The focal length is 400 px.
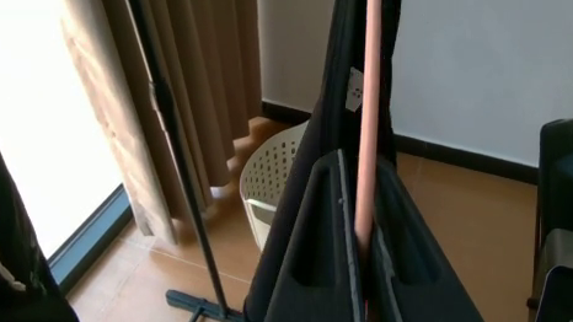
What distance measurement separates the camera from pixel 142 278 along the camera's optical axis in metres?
1.342

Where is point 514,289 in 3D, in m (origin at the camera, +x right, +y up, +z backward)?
(0.755, -0.425, -1.232)

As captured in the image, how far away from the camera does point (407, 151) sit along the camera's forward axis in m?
1.724

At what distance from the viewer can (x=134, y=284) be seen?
4.345 ft

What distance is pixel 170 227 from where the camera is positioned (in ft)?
4.356

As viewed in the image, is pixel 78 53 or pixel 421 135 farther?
pixel 421 135

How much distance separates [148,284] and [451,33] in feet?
4.392

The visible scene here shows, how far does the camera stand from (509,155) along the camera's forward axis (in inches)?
60.96

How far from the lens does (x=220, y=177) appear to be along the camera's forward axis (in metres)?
1.497

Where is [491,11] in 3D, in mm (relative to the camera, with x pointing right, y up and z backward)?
(676, 494, -1280)

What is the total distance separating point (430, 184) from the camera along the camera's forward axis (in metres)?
1.589

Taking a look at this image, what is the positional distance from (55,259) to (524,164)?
5.750ft

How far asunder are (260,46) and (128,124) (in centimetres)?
83.4

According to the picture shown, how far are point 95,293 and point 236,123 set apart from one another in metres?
0.795

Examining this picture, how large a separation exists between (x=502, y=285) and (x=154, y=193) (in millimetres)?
1151

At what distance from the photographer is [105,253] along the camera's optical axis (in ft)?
4.657

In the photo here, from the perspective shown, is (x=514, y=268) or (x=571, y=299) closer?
(x=571, y=299)

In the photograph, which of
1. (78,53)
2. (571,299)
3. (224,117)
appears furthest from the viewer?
(224,117)

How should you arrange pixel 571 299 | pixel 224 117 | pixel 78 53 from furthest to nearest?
pixel 224 117 > pixel 78 53 > pixel 571 299

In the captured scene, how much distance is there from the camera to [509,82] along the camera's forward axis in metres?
1.386

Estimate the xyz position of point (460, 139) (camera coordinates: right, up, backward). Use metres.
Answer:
(0.723, 0.091, -1.604)

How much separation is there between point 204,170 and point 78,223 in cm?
47.1
